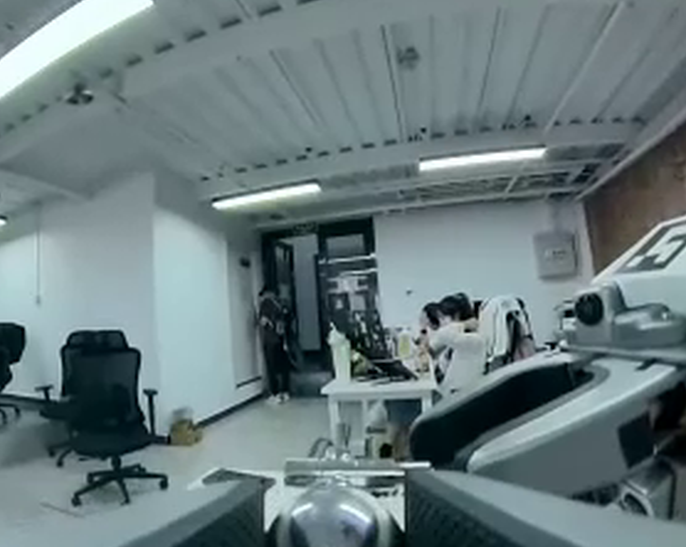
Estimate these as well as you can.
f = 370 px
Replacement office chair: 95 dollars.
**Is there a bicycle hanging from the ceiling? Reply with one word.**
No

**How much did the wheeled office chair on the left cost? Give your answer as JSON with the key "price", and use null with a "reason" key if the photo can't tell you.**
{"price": null, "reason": "The photo does not show what the chair cost."}

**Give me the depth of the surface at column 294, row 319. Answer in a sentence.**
Along the camera's viewing axis, the surface at column 294, row 319 is 4.98 metres out.

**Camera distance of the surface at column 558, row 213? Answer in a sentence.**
Measured from the camera, the surface at column 558, row 213 is 4.90 metres away.

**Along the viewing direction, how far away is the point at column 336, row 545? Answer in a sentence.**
Looking through the camera, the point at column 336, row 545 is about 0.09 metres away.

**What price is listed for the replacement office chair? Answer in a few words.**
95 dollars

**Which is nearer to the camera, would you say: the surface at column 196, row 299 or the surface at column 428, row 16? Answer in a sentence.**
When the surface at column 196, row 299 and the surface at column 428, row 16 are compared by distance to the camera, the closer is the surface at column 428, row 16.

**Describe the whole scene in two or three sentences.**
This is an indoor workspace with white walls, a ribbed ceiling and long bright light fixtures. People are gathered near a cluttered white table while another person in dark clothing stands by a dark-framed doorway, and a black office chair sits on the left. Grey and white machine parts fill the foreground.

